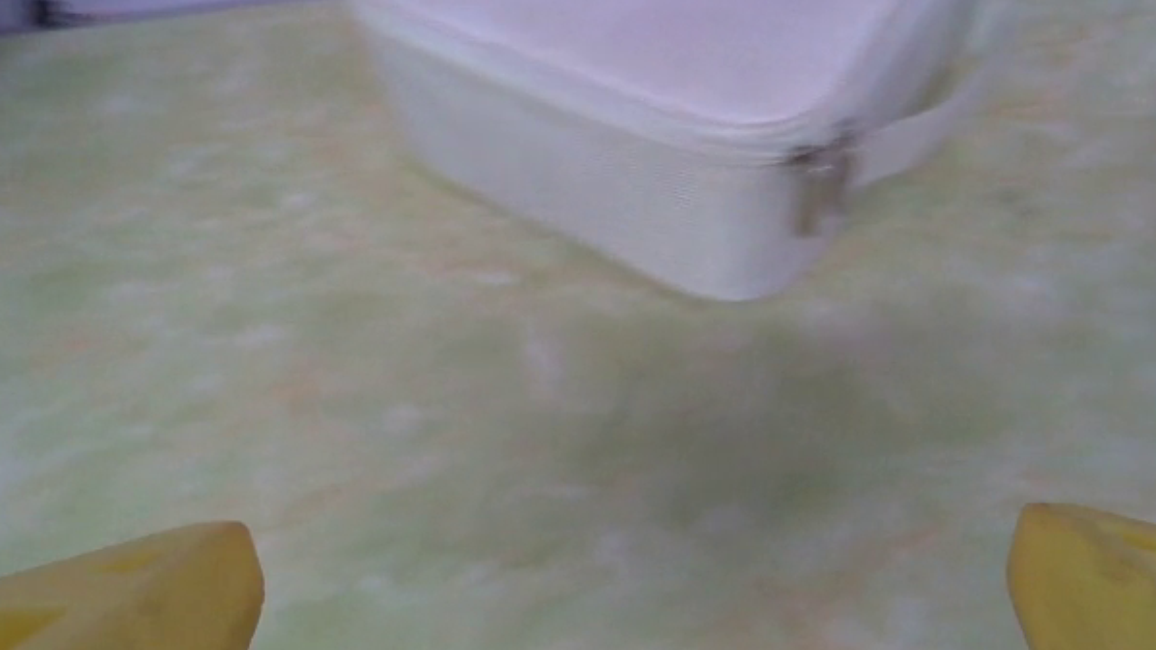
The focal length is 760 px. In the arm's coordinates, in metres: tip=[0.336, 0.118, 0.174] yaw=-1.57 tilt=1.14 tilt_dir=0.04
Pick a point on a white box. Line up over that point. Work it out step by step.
White box: at (671, 43)
Going straight down, the gripper lands: below the picture
Error right in the picture ~ 0.013 m
Error up in the picture ~ 0.198 m
Picture right, in the arm's axes = (cos(yaw), sin(yaw)) = (cos(-1.57), sin(-1.57)) = (0.001, -1.000)
Picture up, in the arm's axes = (-sin(yaw), cos(yaw)) = (1.000, 0.001)
Move = error right * picture right + error up * picture up = 0.013 * (0.001, -1.000) + 0.198 * (1.000, 0.001) = (0.198, -0.013) m
New position = tip + move = (0.336, 0.118) + (0.198, -0.013) = (0.534, 0.105) m
Length of the move = sqrt(0.198**2 + (-0.013)**2) = 0.198 m
Lined up before moving (within 0.02 m)? 0.198 >= 0.02, so no
